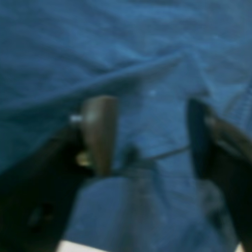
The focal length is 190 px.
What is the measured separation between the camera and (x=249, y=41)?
0.142 metres

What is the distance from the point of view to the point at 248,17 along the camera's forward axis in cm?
14.3

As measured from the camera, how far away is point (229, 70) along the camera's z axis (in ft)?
0.470

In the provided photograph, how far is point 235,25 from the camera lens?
0.143 meters
